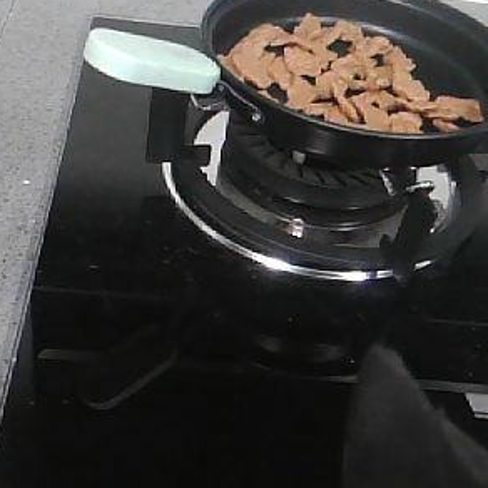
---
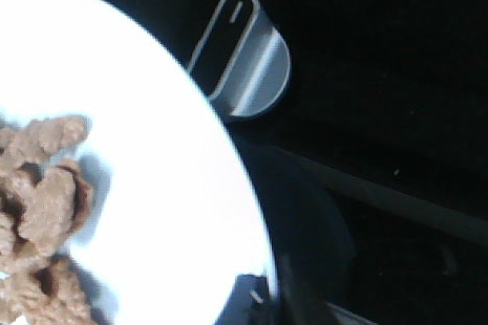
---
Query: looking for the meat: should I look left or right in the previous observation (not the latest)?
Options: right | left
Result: right
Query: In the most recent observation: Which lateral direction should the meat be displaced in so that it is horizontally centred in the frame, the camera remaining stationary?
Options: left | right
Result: right
